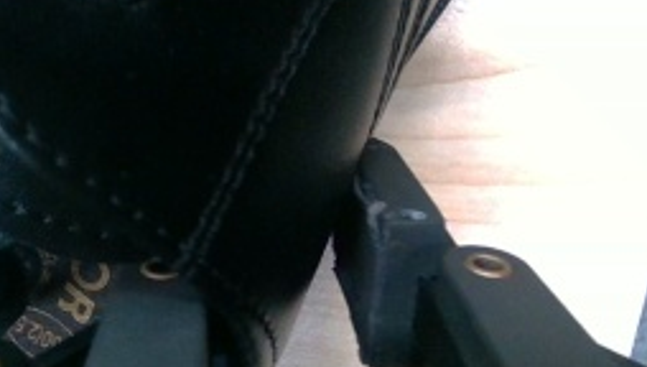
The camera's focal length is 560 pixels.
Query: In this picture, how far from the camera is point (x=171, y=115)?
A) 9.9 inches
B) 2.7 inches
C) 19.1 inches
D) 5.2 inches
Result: B
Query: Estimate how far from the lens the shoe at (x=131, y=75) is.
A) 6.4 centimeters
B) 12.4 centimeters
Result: A
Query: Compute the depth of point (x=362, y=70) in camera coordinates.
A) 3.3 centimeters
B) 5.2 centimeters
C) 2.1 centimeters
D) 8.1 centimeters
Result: D
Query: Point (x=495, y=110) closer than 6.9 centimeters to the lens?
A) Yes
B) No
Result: B
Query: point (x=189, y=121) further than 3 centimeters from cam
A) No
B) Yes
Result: B
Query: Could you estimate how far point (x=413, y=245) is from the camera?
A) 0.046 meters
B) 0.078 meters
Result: B
